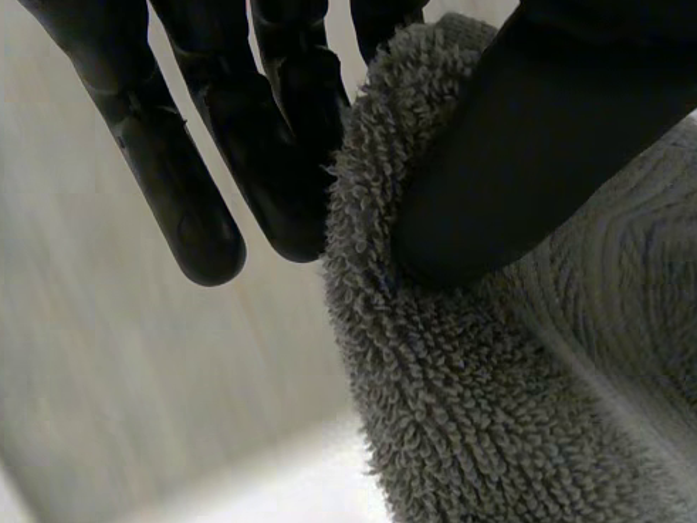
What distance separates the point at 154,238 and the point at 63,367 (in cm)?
14.8

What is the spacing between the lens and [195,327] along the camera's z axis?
548 mm

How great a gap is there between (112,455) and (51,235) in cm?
22.0

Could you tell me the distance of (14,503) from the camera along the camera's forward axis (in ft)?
1.700

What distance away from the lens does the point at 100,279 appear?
0.525 metres

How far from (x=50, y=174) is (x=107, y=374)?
0.192m

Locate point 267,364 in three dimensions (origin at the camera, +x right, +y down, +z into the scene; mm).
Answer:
(-81, 104, 566)

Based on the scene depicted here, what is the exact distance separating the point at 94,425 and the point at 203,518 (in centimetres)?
13.9

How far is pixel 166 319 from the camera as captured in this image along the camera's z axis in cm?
54.2

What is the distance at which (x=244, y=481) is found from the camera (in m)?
0.573

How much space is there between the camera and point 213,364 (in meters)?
0.556

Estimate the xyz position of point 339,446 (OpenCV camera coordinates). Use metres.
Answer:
(-0.009, 0.191, 0.574)

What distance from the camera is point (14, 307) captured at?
514 millimetres

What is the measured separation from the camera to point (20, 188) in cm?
50.2

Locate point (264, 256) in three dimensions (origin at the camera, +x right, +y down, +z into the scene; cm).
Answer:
(-8.2, -0.5, 55.2)

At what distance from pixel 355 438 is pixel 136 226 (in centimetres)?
30.3

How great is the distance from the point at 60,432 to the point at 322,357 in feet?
0.852

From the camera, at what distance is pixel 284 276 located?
0.558 meters
